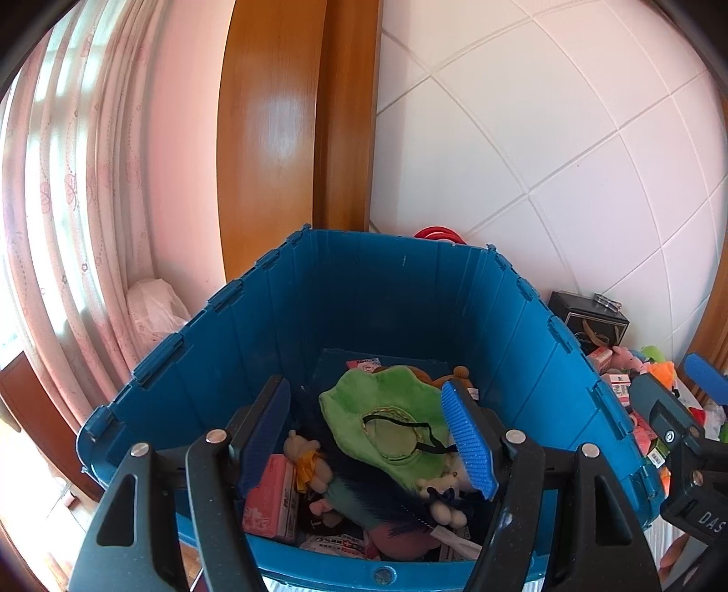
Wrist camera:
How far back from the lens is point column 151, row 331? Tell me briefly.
That's 82.0 cm.

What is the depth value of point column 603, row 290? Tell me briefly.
It's roughly 65.5 cm from the lens.

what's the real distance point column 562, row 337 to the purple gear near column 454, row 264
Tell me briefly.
I'd need a view that shows the purple gear, and this one doesn't.

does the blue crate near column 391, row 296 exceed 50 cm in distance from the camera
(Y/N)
Y

